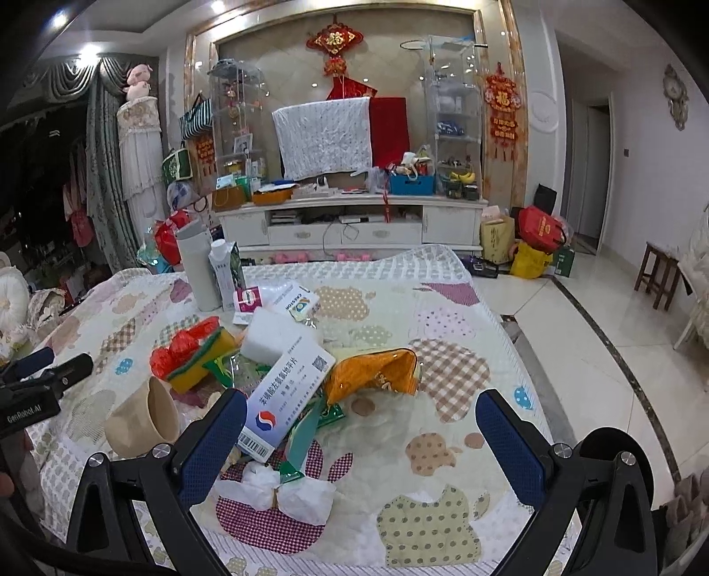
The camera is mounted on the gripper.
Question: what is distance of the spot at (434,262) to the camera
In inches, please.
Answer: around 22.8 in

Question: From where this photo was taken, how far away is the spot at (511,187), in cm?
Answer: around 167.8 cm

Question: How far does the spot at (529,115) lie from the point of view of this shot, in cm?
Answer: around 137.0 cm

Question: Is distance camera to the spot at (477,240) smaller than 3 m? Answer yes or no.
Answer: yes

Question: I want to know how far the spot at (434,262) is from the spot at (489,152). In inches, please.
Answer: around 65.3 in

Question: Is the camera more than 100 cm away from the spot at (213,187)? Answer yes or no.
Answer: yes

